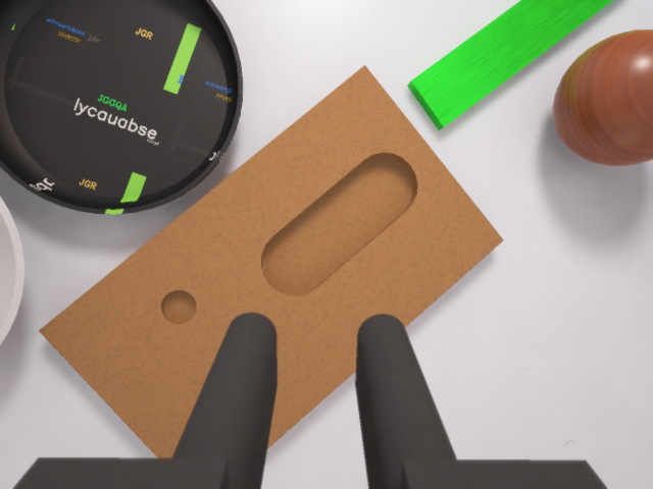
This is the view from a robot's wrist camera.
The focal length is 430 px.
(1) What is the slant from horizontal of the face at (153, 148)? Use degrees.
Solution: 0 degrees
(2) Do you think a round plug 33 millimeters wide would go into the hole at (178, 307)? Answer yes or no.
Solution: no
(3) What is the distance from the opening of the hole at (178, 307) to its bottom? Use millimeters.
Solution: 5 millimeters
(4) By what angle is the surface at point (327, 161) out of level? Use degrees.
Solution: 0 degrees
